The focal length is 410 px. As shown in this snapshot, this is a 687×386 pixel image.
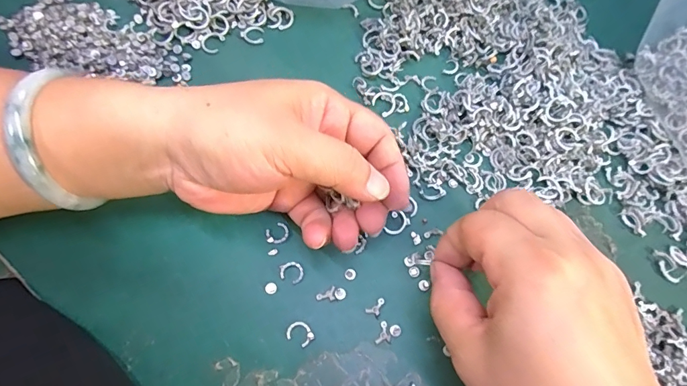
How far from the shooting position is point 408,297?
0.745ft

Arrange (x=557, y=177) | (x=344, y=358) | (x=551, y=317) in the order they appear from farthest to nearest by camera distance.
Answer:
(x=557, y=177)
(x=344, y=358)
(x=551, y=317)

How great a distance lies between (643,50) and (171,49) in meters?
0.31

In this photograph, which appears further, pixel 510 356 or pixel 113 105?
pixel 113 105

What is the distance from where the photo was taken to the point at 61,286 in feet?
0.72

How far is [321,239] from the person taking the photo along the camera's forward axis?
19.3 cm

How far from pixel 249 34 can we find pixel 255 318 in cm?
18.9

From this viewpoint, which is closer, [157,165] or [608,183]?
[157,165]

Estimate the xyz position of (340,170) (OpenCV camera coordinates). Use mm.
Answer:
(-1, -10, 175)

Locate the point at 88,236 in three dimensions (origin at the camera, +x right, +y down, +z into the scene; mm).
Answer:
(-142, 24, 227)

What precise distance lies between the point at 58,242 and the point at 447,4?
28.6cm

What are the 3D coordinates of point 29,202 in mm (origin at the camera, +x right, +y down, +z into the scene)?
(-155, 5, 202)

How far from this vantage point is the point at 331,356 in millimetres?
215

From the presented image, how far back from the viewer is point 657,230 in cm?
24.6

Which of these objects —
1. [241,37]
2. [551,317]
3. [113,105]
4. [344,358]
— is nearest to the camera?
[551,317]

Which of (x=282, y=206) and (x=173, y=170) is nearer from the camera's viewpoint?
(x=173, y=170)

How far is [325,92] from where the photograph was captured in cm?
19.7

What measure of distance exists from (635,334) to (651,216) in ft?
0.43

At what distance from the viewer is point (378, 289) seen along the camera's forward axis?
0.23 m

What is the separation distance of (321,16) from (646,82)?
0.727ft

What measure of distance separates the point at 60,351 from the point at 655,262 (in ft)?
1.08

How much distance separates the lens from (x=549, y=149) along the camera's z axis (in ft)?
0.83

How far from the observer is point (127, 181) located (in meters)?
0.19
